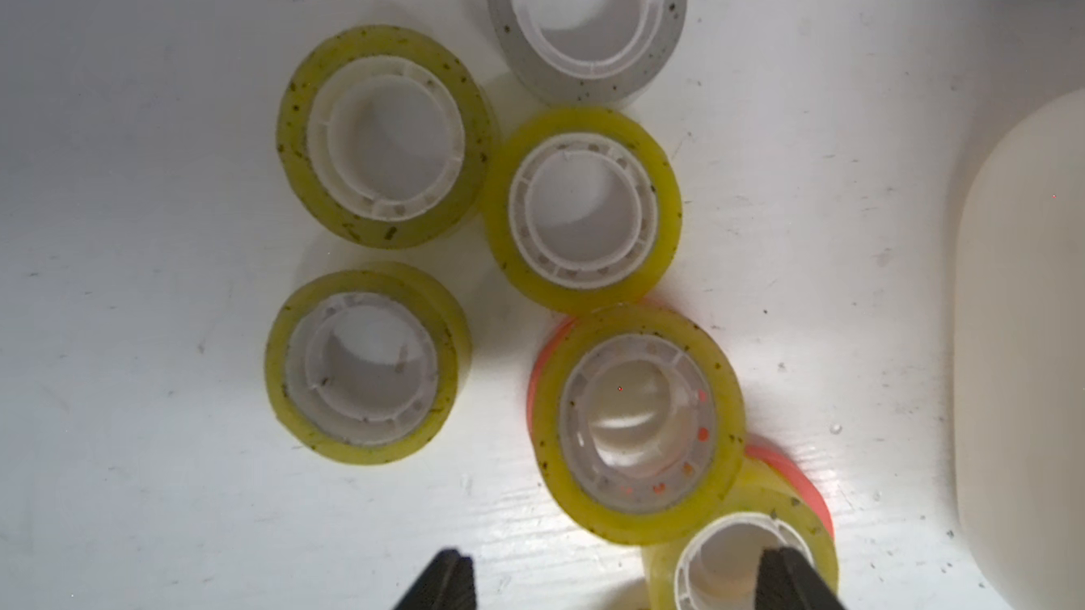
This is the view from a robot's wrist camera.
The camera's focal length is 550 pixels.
[INFO] grip width for the tape roll at (389, 132): 4.8 centimetres
